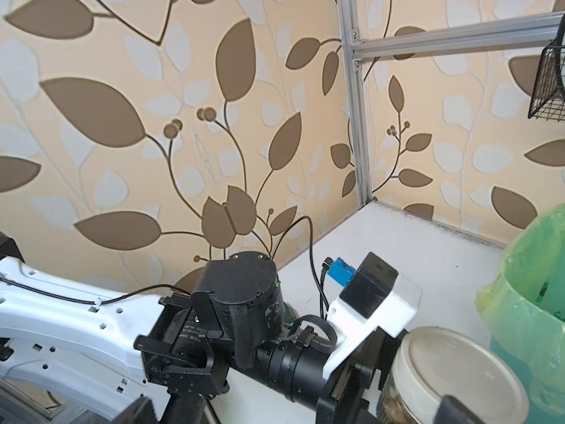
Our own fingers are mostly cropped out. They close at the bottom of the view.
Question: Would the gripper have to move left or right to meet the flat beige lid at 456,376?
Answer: right

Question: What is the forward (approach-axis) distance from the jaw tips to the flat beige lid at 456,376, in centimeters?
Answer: 8

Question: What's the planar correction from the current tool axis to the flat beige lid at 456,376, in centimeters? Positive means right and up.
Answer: 11, -7

